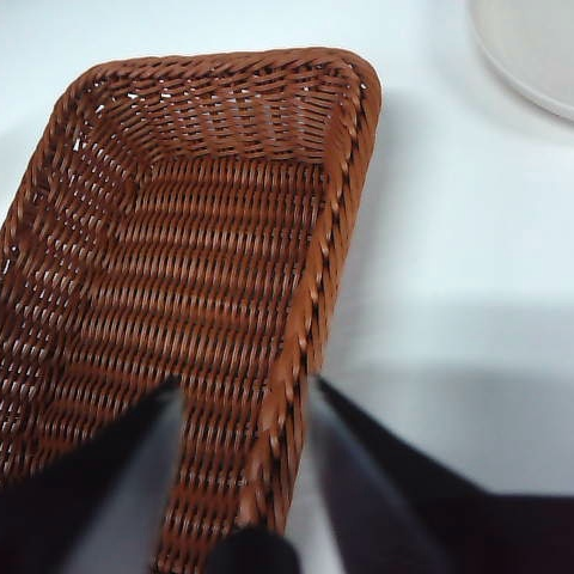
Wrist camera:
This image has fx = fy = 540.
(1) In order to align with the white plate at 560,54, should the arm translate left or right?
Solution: Right.
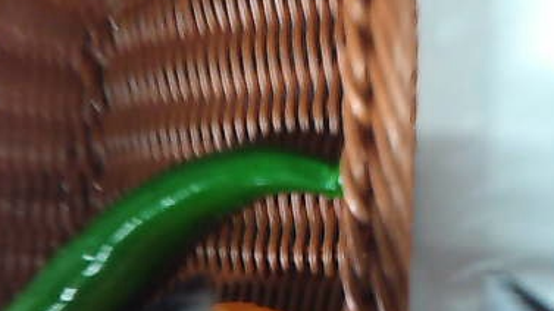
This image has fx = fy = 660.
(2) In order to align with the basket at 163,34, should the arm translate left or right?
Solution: Left.
